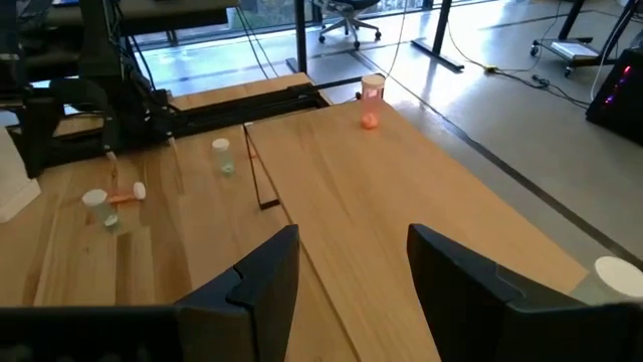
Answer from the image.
Which is further off, point x=601, y=92 or point x=234, y=73?
(A) point x=234, y=73
(B) point x=601, y=92

A

Point x=63, y=93 or point x=515, y=120, farther from camera?
(A) point x=63, y=93
(B) point x=515, y=120

B

How far away does point x=520, y=24 sit from the point where this was shot?
(A) 29.01 m
(B) 7.29 m
(C) 3.65 m
(D) 14.54 m

C

What is the depth value of point x=565, y=257?
(A) 0.50 m
(B) 0.08 m
(C) 0.14 m
(D) 0.27 m

D

